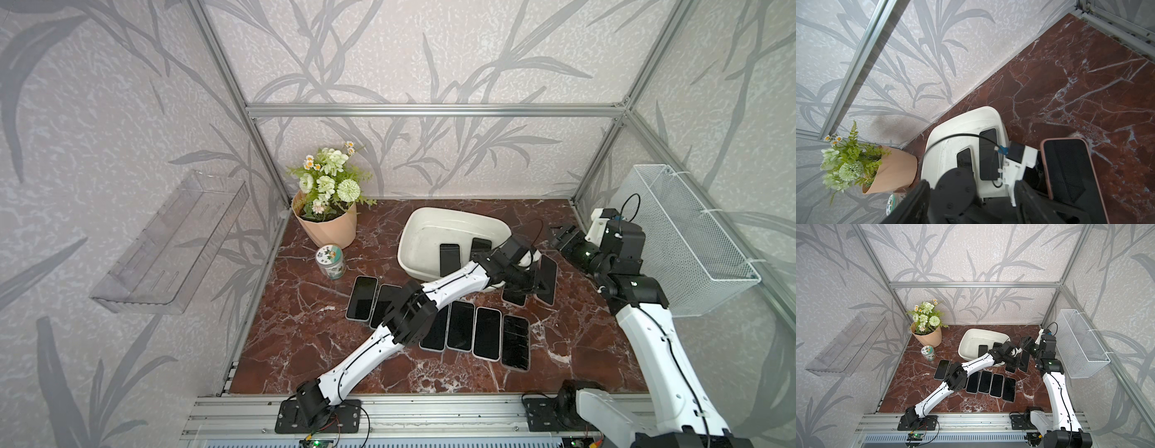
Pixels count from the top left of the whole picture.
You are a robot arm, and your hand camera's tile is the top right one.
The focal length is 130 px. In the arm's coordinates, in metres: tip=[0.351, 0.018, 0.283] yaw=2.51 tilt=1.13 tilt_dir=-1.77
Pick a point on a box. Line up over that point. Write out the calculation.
Box: at (963, 119)
Where the gripper would land: (1056, 187)
Offset right in the picture ≈ -0.230 m
Offset up in the picture ≈ 0.201 m
Picture right, in the arm's axes = (cos(yaw), sin(yaw)) = (cos(2.51), sin(2.51)) = (-0.807, 0.590)
Picture up, in the arm's axes = (-sin(yaw), cos(yaw)) = (-0.590, -0.807)
Move = offset right · picture right + offset up · picture up = -0.230 · (-0.807, 0.590) + 0.201 · (-0.590, -0.807) = (0.067, -0.298) m
Goal = tip + move = (0.351, 0.018) + (0.067, -0.298) = (0.418, -0.280) m
Length of the move = √(0.067² + (-0.298)²) = 0.305 m
Lined up to begin with (within 0.02 m)? 0.305 ≥ 0.02, so no
